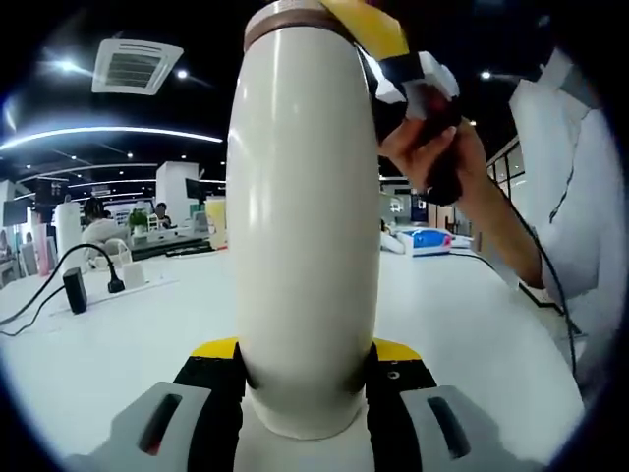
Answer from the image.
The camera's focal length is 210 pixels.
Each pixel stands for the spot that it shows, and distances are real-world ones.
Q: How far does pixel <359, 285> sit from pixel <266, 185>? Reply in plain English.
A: In the real scene, pixel <266, 185> and pixel <359, 285> are separated by 48 mm, point to point.
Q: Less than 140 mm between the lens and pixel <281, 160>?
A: Yes
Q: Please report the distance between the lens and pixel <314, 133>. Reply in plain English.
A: Pixel <314, 133> appears at a camera distance of 63 mm.
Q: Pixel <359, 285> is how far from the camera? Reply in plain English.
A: Pixel <359, 285> sits 74 mm from the camera.
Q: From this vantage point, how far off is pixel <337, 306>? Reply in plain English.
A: Looking through the camera, pixel <337, 306> is about 70 mm away.
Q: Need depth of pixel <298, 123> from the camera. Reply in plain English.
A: The depth of pixel <298, 123> is 62 mm.
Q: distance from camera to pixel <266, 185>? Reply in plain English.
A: The camera is separated from pixel <266, 185> by 65 mm.
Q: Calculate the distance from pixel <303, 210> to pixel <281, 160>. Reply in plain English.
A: The Euclidean distance from pixel <303, 210> to pixel <281, 160> measures 18 mm.
